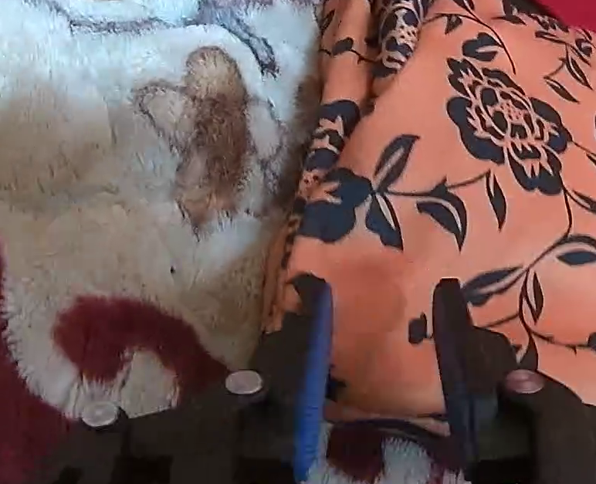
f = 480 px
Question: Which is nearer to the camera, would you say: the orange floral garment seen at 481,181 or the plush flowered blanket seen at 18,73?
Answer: plush flowered blanket

